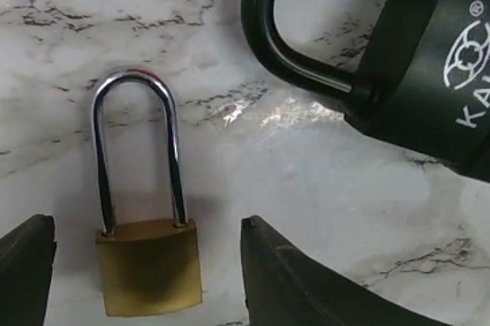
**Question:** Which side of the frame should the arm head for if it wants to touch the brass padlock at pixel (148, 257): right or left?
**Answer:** Left.

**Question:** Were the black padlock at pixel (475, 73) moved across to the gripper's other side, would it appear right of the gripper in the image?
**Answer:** No.

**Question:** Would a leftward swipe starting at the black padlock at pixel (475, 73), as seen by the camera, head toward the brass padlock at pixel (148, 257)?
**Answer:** Yes.

